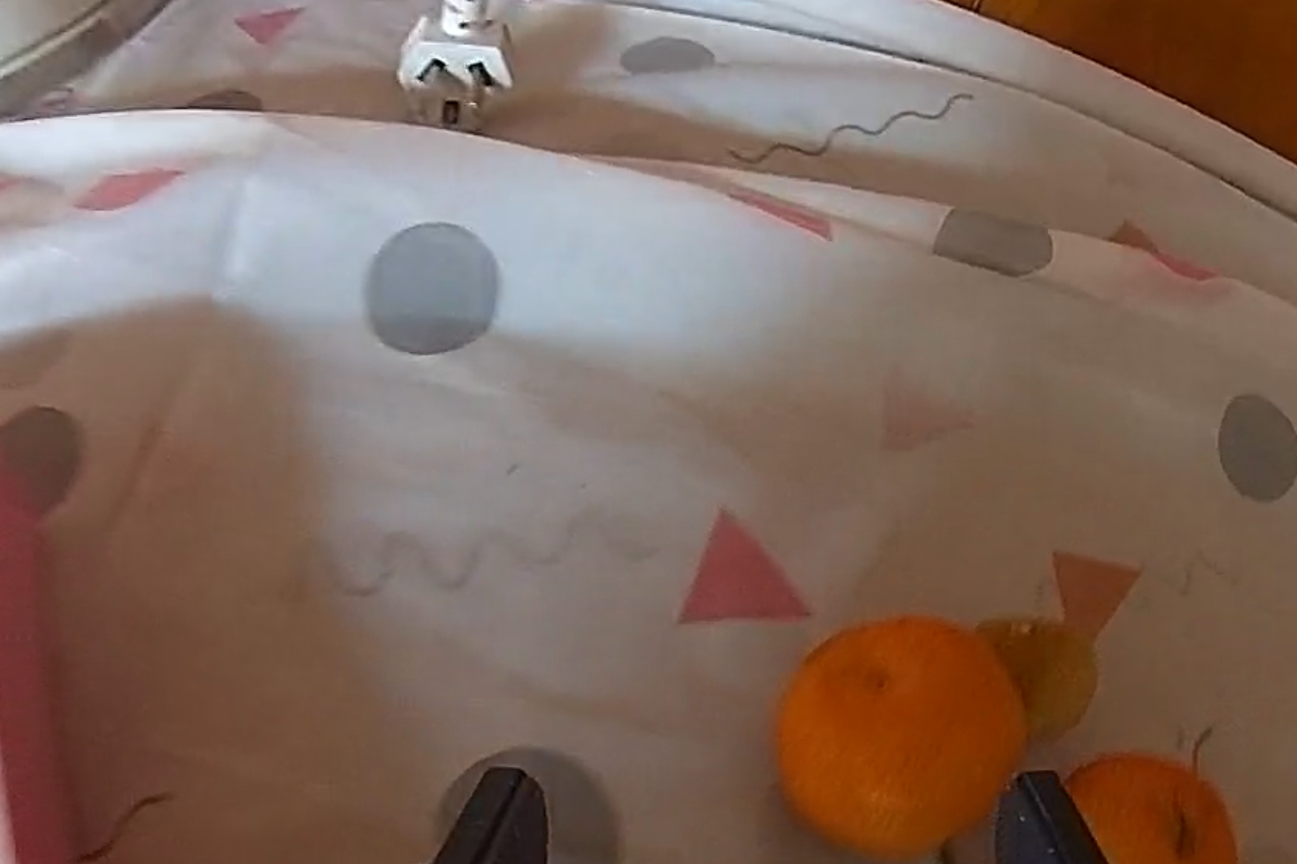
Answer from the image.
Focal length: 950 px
Does the small orange at pixel 901,718 measure less than 83 mm from side to side? True or false?

true

How far into the scene is the patterned white cloth at pixel 816,302, counting from the camera?

It's roughly 212 mm from the lens.

So how far away from us is the small orange at pixel 901,718 in this picture?

It's roughly 144 mm from the lens.

